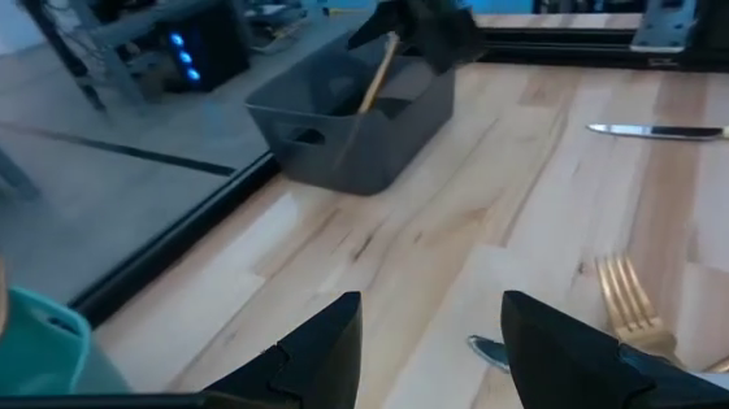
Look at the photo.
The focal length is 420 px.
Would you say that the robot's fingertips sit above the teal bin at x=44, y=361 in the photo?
Yes.

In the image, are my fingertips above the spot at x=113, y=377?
Yes.

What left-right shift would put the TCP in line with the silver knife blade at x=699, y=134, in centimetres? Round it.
My estimate is 25 centimetres to the right.

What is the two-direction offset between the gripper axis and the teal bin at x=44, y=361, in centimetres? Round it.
You'd move 23 centimetres to the left and 11 centimetres down.

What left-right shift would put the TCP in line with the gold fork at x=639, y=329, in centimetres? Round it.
My estimate is 13 centimetres to the right.

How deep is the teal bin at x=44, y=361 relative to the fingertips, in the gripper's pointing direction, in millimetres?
Approx. 127 millimetres.

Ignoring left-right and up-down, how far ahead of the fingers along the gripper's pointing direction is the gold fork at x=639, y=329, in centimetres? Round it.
Around 11 centimetres to go.

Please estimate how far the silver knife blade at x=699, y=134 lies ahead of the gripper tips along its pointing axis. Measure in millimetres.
Roughly 269 millimetres.

